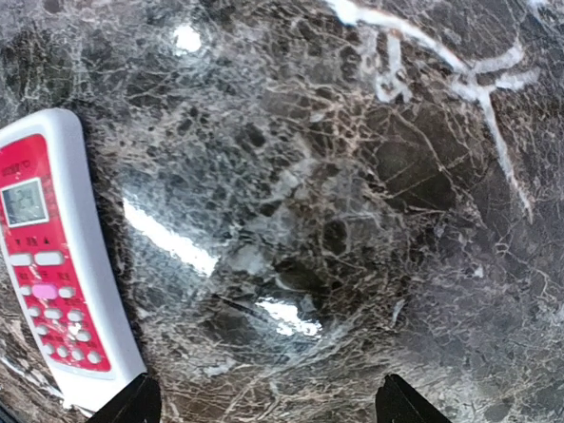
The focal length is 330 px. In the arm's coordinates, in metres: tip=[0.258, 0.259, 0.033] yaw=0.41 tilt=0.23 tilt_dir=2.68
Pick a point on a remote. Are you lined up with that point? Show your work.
Remote: at (33, 159)
Spot straight below the gripper: (278, 353)
Error right in the picture ≈ -0.083 m
Error up in the picture ≈ 0.074 m
Picture right, in the arm's axes = (cos(yaw), sin(yaw)) = (cos(0.41), sin(0.41)) = (0.917, 0.399)
Picture up, in the arm's axes = (-sin(yaw), cos(yaw)) = (-0.399, 0.917)
Move = error right × picture right + error up × picture up = -0.083 × (0.917, 0.399) + 0.074 × (-0.399, 0.917) = (-0.106, 0.035) m
Target = tip + move = (0.258, 0.259) + (-0.106, 0.035) = (0.152, 0.294) m
Length of the move = √((-0.106)² + 0.035²) = 0.112 m
Lined up (within 0.02 m)? 0.112 ≥ 0.02, so no
